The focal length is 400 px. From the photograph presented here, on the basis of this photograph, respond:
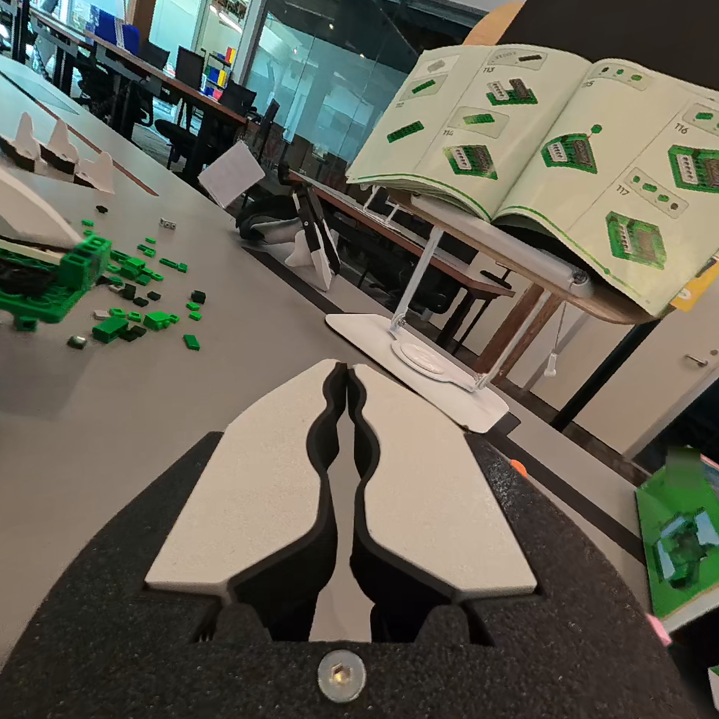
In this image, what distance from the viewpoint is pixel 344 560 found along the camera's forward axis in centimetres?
19.1

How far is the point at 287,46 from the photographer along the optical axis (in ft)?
16.73

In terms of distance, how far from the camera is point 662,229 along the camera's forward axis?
35.8 centimetres

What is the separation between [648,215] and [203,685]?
440 millimetres

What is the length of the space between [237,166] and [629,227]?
3.32m

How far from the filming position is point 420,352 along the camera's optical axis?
0.51 meters

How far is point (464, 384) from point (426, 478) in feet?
1.43

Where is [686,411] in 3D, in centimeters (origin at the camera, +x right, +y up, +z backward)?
(248.9, -43.1, -315.1)

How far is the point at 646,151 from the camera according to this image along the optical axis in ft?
1.23

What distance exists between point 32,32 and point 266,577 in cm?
580.4

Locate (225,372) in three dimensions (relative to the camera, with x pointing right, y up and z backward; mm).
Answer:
(-98, -12, -288)

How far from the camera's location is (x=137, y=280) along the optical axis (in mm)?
341

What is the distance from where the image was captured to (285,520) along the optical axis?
0.07m

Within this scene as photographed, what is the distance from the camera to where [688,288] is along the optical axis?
347 mm

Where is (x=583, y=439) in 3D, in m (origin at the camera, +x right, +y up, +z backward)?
(1.801, -0.679, -3.275)

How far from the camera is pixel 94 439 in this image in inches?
7.27

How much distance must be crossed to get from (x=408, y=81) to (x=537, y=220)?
0.27 meters
